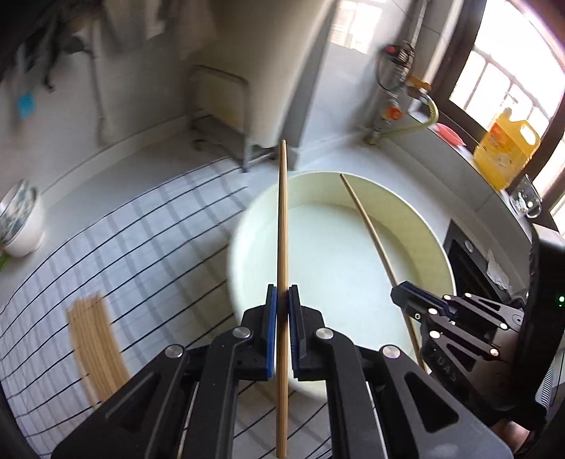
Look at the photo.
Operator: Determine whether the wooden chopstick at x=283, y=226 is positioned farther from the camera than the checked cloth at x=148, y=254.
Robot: No
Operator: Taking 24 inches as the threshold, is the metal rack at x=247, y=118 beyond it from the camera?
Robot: No
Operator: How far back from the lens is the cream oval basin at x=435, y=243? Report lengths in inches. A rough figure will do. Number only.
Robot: 10
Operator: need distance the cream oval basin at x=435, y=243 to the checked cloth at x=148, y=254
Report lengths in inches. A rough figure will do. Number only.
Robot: 16
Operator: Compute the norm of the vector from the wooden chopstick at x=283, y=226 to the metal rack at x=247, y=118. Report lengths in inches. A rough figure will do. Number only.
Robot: 9
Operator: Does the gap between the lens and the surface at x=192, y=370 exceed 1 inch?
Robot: Yes
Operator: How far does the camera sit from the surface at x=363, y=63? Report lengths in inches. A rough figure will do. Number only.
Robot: 12
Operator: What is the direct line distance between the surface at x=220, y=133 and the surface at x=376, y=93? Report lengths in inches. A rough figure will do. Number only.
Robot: 16
